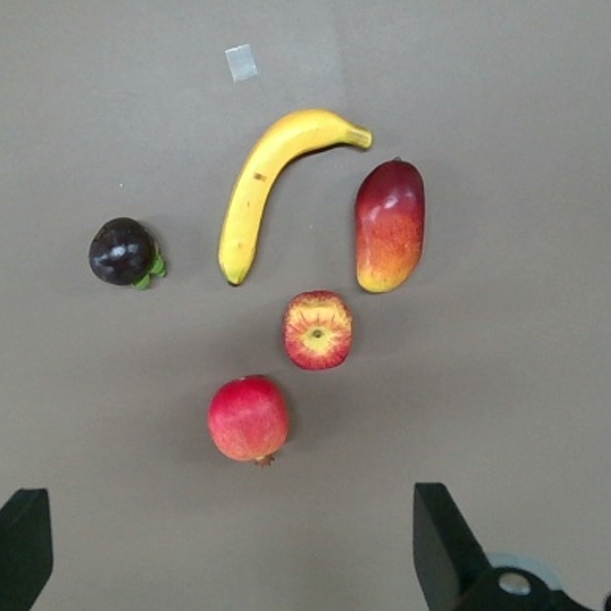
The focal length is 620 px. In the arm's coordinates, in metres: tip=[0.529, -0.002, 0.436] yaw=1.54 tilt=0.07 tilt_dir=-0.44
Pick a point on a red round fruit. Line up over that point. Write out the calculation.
Red round fruit: at (246, 418)
Where the gripper would land: (277, 261)
Gap right in the image ≈ -0.029 m
Gap up in the image ≈ -0.135 m
Image right, in the arm's axes = (cos(yaw), sin(yaw)) = (cos(1.54), sin(1.54)) = (0.031, 1.000)
Image up, in the arm's axes = (-sin(yaw), cos(yaw)) = (-1.000, 0.031)
Move = gap right × image right + gap up × image up = -0.029 × (0.031, 1.000) + (-0.135) × (-1.000, 0.031) = (0.134, -0.033) m
New position = tip + move = (0.529, -0.002) + (0.134, -0.033) = (0.663, -0.035) m
Distance to move = √(0.134² + (-0.033)²) = 0.138 m
Lined up to begin with (within 0.02 m)? 0.138 ≥ 0.02, so no
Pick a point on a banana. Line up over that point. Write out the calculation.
Banana: at (303, 132)
Where the gripper would land: (277, 261)
Gap right in the image ≈ 0.026 m
Gap up in the image ≈ 0.122 m
Image right, in the arm's axes = (cos(yaw), sin(yaw)) = (cos(1.54), sin(1.54)) = (0.031, 1.000)
Image up, in the arm's axes = (-sin(yaw), cos(yaw)) = (-1.000, 0.031)
Move = gap right × image right + gap up × image up = 0.026 × (0.031, 1.000) + 0.122 × (-1.000, 0.031) = (-0.121, 0.030) m
New position = tip + move = (0.529, -0.002) + (-0.121, 0.030) = (0.408, 0.028) m
Distance to move = √((-0.121)² + 0.030²) = 0.125 m
Lined up to begin with (within 0.02 m)? 0.125 ≥ 0.02, so no
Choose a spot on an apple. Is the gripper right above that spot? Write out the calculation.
Apple: at (318, 316)
Where the gripper would land: (277, 261)
Gap right in the image ≈ 0.037 m
Gap up in the image ≈ -0.042 m
Image right, in the arm's axes = (cos(yaw), sin(yaw)) = (cos(1.54), sin(1.54)) = (0.031, 1.000)
Image up, in the arm's axes = (-sin(yaw), cos(yaw)) = (-1.000, 0.031)
Move = gap right × image right + gap up × image up = 0.037 × (0.031, 1.000) + (-0.042) × (-1.000, 0.031) = (0.043, 0.036) m
New position = tip + move = (0.529, -0.002) + (0.043, 0.036) = (0.572, 0.034) m
Distance to move = √(0.043² + 0.036²) = 0.056 m
Lined up (within 0.02 m)? 0.056 ≥ 0.02, so no
